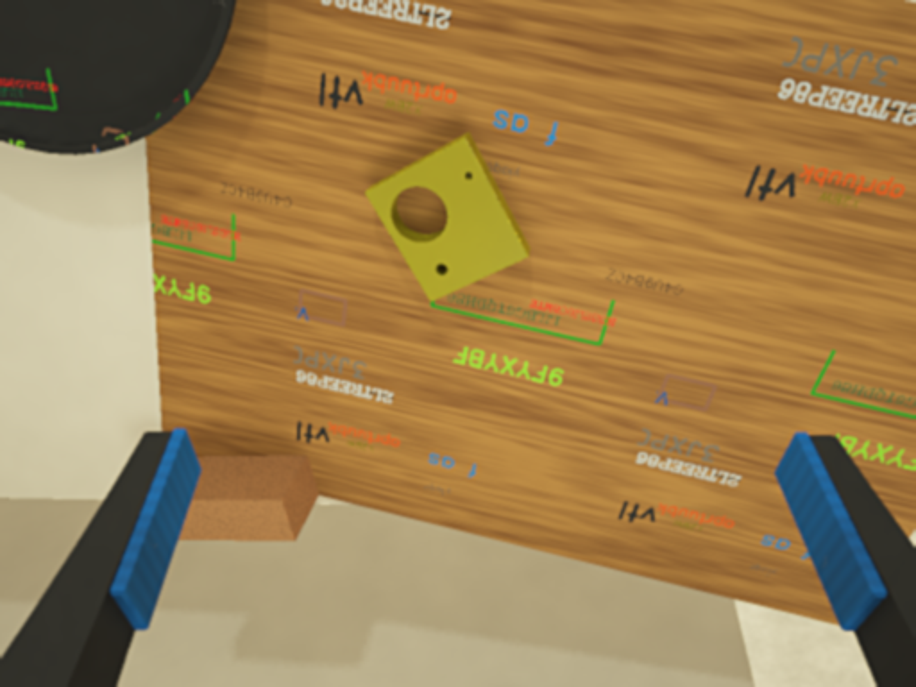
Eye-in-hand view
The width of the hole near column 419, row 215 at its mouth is 1.4 inches.
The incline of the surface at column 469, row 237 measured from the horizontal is 0 degrees.
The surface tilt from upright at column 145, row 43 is 90 degrees.
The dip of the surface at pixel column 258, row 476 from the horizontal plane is 90 degrees.
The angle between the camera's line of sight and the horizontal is 60 degrees.
